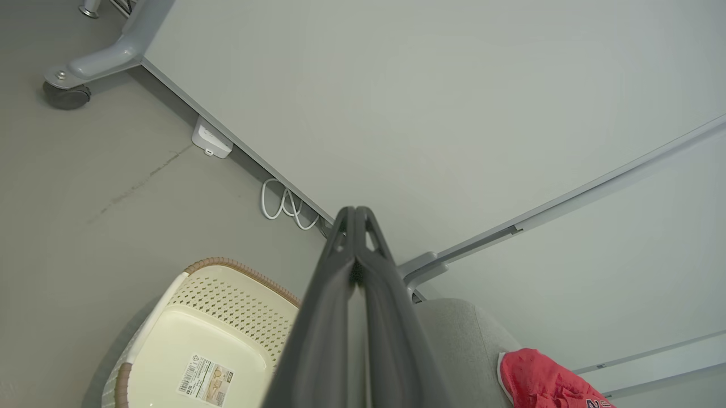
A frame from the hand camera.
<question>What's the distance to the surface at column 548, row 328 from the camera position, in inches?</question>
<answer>44.8 inches.</answer>
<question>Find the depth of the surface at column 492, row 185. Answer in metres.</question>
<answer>0.744 metres.</answer>
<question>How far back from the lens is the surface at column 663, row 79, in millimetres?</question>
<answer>553 millimetres.</answer>
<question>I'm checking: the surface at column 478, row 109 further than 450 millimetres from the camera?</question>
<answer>Yes.</answer>
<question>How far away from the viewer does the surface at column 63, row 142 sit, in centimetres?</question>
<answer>45.8 centimetres.</answer>
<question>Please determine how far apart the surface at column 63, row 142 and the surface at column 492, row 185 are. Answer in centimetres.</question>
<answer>92.7 centimetres.</answer>
